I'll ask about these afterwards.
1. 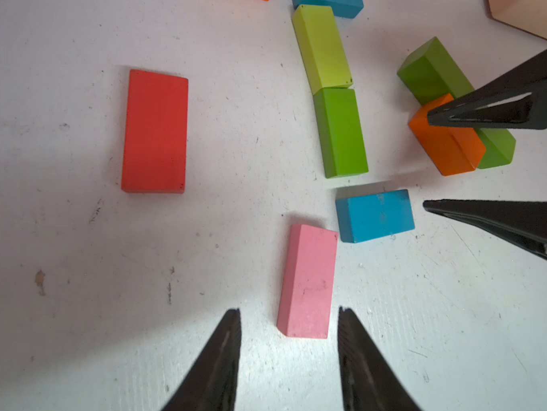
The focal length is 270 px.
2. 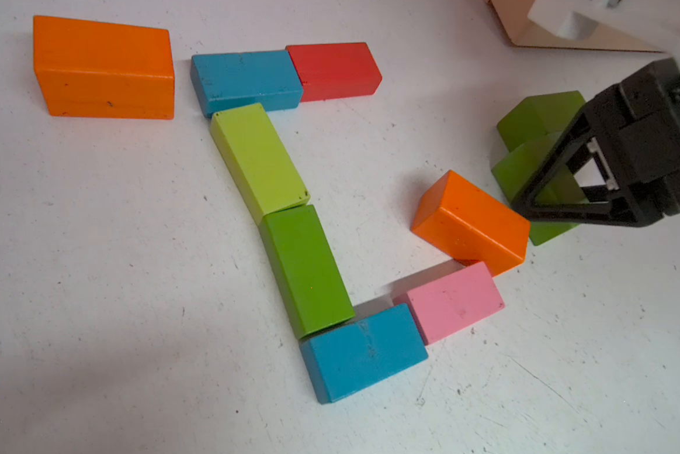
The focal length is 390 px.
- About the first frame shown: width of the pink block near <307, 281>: 0.031 meters
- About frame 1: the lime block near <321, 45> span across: 0.033 meters
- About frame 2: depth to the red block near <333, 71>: 0.244 meters
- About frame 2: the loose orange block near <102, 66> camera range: 0.180 meters
